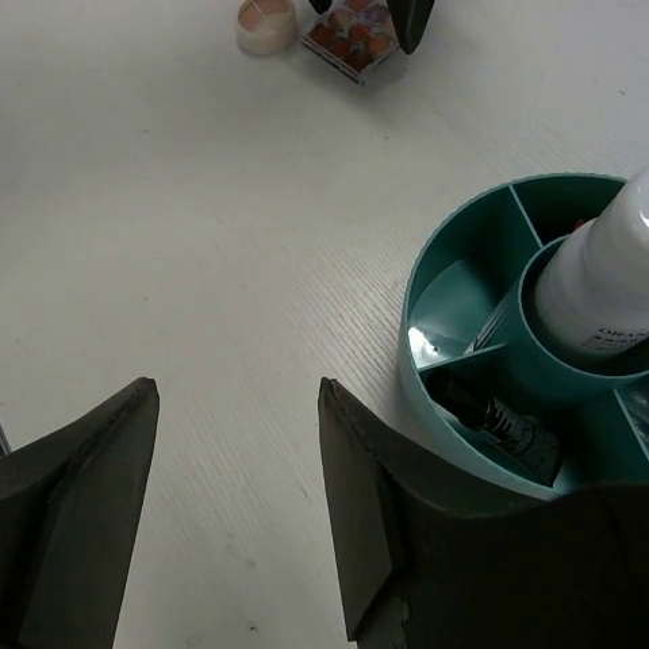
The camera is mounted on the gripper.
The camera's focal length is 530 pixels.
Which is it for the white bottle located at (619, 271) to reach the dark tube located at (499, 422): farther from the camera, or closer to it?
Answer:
farther
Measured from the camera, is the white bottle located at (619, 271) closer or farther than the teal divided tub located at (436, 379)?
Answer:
closer
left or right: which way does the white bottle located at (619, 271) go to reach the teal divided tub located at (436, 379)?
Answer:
left
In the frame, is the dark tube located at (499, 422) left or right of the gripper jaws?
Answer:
right
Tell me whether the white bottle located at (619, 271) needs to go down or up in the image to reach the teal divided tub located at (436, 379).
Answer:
down
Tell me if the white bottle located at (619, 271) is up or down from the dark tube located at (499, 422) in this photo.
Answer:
up
